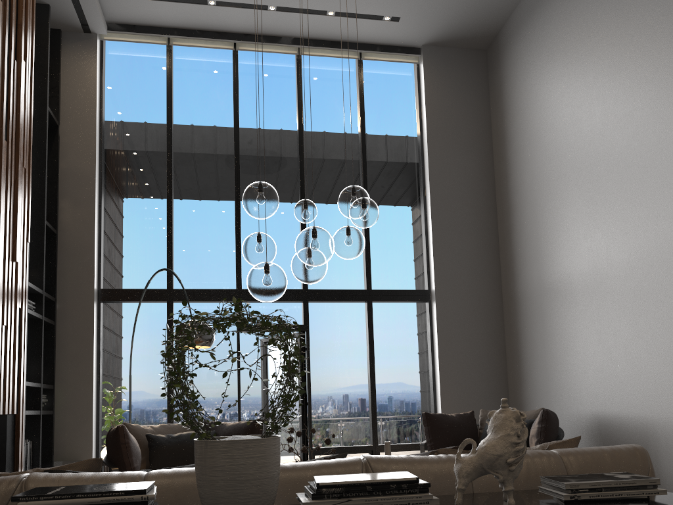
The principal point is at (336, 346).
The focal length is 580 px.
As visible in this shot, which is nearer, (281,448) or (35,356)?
(35,356)

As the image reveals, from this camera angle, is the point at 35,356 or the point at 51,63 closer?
the point at 35,356

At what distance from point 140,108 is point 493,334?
217 inches

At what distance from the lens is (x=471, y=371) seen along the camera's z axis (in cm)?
762

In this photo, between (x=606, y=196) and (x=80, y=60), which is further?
(x=80, y=60)

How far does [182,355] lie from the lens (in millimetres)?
1437

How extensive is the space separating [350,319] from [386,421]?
143cm

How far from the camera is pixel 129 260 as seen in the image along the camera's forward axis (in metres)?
7.27

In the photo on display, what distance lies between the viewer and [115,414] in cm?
704

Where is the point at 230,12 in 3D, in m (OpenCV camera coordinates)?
(-1.34, -4.20, 7.24)

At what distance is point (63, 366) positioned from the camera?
675cm

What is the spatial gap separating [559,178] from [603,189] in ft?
2.70

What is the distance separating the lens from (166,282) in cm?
732

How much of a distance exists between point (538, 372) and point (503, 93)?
12.4ft

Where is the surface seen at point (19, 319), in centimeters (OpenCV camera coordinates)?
(-288, -24, 522)

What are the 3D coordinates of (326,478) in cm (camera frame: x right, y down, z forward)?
(-3, 34, 147)

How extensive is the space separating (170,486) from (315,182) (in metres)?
6.71

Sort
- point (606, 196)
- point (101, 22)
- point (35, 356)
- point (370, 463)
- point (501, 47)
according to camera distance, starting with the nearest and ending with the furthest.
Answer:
point (370, 463), point (606, 196), point (35, 356), point (101, 22), point (501, 47)

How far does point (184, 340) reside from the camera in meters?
1.45

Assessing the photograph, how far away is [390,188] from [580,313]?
3.23m

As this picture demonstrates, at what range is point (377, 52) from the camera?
26.2 ft

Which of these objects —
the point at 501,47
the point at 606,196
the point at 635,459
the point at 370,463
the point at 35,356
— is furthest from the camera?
the point at 501,47

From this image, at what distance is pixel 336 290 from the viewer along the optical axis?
299 inches
